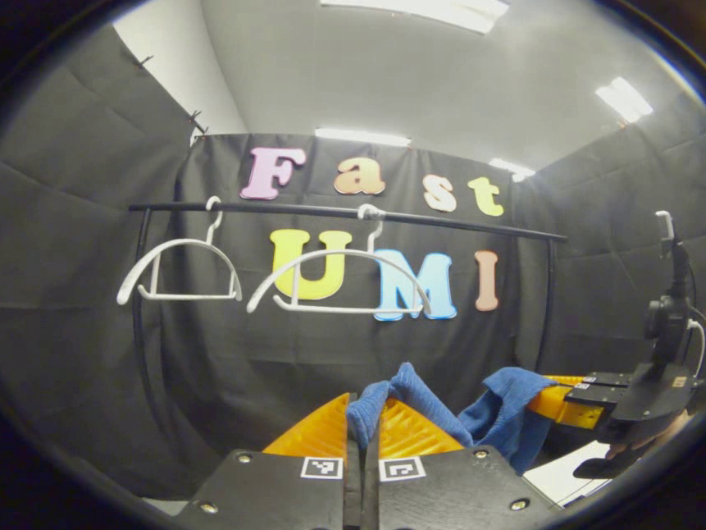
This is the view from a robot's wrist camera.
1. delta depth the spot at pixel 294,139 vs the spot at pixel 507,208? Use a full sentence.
The difference in camera distance, the spot at pixel 294,139 minus the spot at pixel 507,208, is 0.185 m.
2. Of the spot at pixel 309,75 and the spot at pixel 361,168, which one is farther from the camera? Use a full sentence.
Of the spot at pixel 361,168 and the spot at pixel 309,75, the one with the larger depth is the spot at pixel 309,75.
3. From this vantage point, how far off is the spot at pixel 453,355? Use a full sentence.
The range from the camera to the spot at pixel 453,355 is 0.879 m.
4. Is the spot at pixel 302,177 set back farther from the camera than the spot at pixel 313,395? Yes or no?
Yes.
